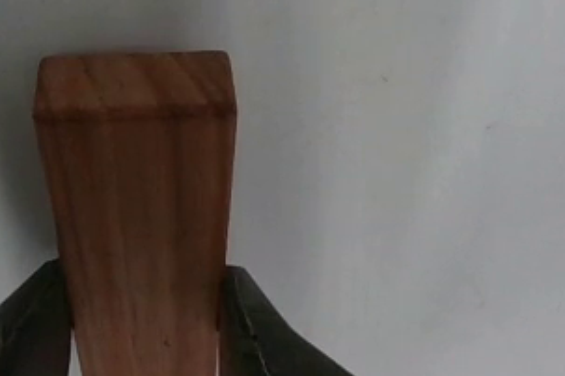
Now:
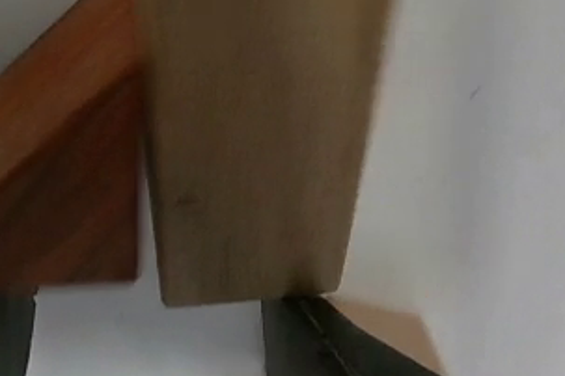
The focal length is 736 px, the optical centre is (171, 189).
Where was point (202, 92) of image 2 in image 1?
moved
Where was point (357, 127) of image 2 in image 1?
moved
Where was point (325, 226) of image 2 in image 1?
moved
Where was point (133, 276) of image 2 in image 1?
moved
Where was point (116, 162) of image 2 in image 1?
moved
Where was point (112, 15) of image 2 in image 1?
moved
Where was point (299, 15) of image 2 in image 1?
moved
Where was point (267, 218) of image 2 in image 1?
moved
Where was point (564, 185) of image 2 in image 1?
out of view
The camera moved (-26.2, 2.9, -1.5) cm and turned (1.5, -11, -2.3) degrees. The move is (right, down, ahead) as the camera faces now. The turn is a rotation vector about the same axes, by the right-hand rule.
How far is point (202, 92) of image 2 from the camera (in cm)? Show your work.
Same point in image 1: it moved, so can't triangulate
Estimated depth ≈ 9.5 cm
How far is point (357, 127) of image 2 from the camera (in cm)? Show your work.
Same point in image 1: it moved, so can't triangulate
Estimated depth ≈ 10.2 cm
